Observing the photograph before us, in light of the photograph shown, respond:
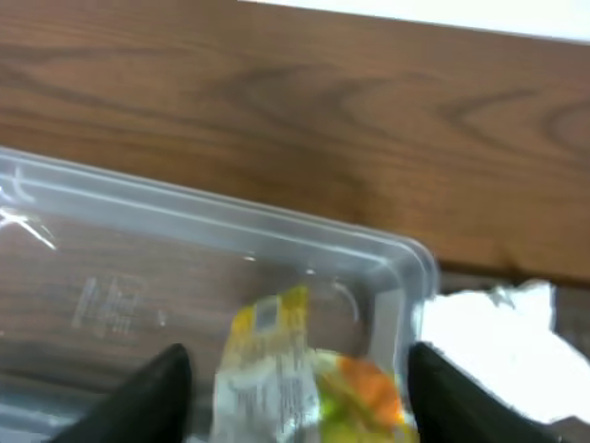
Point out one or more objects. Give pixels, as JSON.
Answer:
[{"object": "yellow-green packet", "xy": [290, 382]}, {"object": "clear tub", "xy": [87, 283]}]

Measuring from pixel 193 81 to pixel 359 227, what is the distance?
0.627 ft

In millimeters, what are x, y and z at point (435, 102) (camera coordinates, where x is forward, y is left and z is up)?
(368, -131, 110)

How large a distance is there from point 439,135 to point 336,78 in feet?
0.352

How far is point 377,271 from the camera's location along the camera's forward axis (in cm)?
26.4

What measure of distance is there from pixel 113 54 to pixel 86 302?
0.702 ft

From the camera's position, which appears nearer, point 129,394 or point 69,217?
point 129,394

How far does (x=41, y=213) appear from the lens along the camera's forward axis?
0.986 feet

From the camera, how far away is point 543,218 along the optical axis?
344 millimetres

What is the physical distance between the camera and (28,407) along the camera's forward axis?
0.851ft

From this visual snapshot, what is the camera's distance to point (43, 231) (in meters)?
0.297

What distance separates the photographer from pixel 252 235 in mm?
291

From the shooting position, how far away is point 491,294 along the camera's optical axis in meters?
0.306

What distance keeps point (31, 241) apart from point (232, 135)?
0.565 feet

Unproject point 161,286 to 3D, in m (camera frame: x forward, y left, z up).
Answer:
(0.293, 0.098, -0.047)

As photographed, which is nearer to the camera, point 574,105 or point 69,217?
point 69,217

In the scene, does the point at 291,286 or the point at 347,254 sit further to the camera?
the point at 291,286

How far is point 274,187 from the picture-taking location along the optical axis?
328 millimetres
